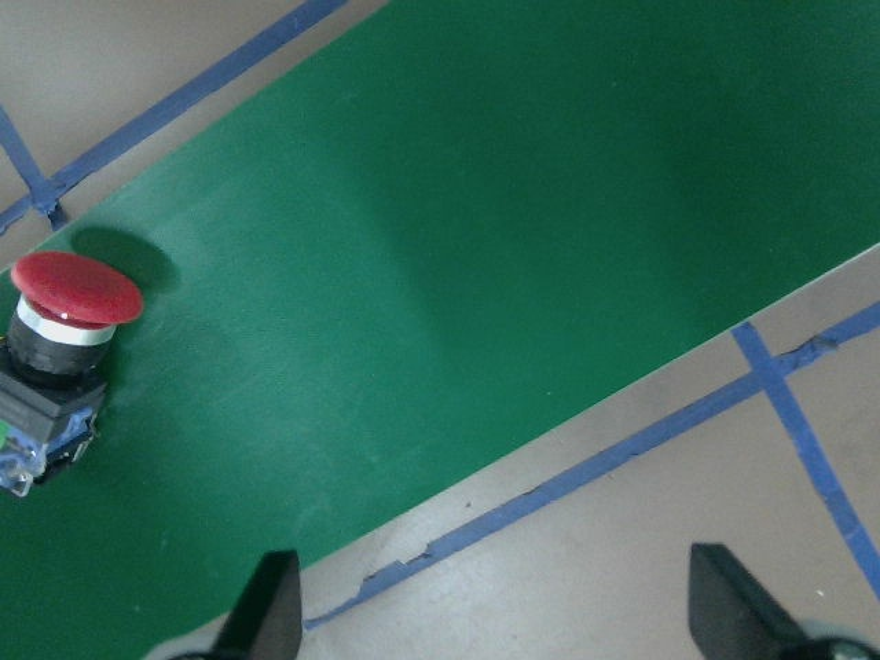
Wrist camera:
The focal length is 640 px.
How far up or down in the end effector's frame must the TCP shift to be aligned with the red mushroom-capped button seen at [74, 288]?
up: 6.7cm
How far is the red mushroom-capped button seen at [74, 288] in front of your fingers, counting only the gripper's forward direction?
approx. 6.0cm
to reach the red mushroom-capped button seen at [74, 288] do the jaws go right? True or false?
false
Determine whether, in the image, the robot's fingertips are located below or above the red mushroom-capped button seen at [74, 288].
below
